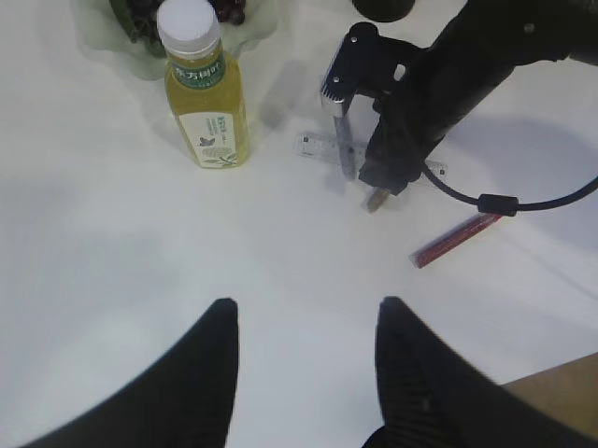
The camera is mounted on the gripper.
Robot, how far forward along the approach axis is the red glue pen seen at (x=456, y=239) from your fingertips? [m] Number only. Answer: 0.331
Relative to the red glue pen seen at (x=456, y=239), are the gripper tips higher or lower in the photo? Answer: lower
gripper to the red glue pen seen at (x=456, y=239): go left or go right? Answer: right
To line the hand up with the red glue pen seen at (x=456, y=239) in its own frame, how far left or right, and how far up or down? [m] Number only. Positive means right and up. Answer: (0.157, -0.127)
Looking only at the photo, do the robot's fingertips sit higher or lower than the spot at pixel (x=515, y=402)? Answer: higher
